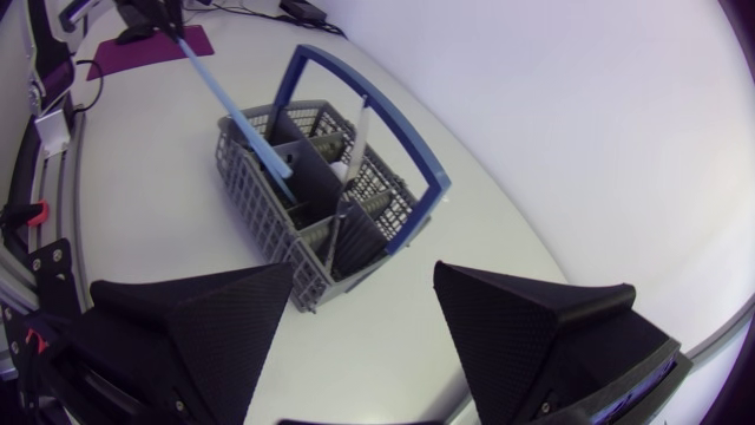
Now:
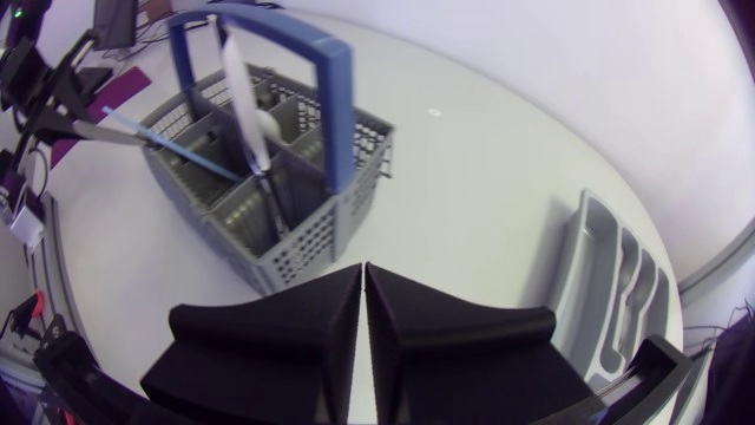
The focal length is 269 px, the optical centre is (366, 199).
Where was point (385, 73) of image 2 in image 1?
hidden
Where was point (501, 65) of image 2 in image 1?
[509, 172]
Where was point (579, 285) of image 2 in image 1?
hidden
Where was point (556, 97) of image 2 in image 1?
[543, 213]
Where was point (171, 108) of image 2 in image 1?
[261, 113]
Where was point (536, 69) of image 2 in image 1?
[536, 185]
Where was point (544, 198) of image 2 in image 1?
hidden
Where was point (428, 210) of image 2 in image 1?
[420, 275]
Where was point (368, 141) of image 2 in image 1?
[408, 217]
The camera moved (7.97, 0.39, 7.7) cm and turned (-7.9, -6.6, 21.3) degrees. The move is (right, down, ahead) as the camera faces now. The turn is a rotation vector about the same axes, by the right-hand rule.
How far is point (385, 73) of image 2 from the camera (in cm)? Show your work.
Match in image 1: hidden, so can't triangulate
Depth ≈ 50.3 cm
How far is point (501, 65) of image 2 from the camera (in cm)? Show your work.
Match in image 1: (509, 172)
Lens distortion: too large to triangulate
Depth ≈ 53.4 cm
